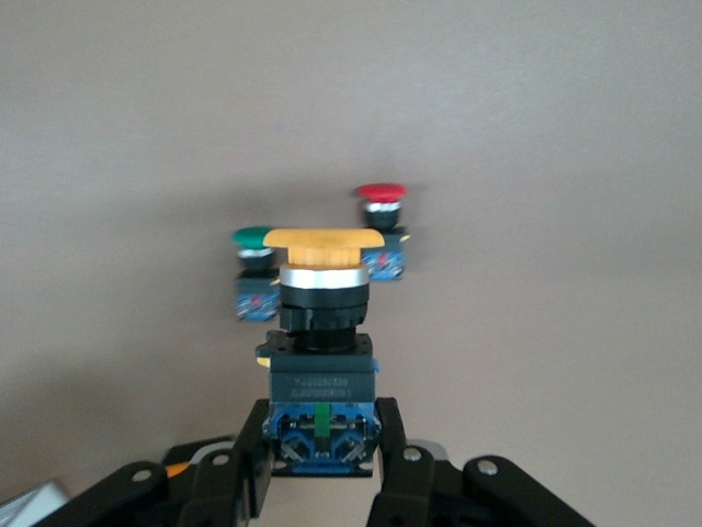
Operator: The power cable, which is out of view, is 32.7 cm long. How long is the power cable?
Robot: The power cable is 32.7 cm long.
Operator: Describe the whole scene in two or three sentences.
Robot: A black gripper reaches in from the bottom of the picture and holds a push-button switch with a wide yellow-orange cap and a blue and black body. Behind it are two similar switches, one with a green cap and one with a red cap. The background is a plain grey-beige surface.
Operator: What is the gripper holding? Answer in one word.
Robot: Switch
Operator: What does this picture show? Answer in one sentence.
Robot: It shows a black gripper holding a yellow-capped push-button switch, with a green-capped one and a red-capped one behind it, against a plain surface.
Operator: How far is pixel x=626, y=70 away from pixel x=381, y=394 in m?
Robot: 0.352
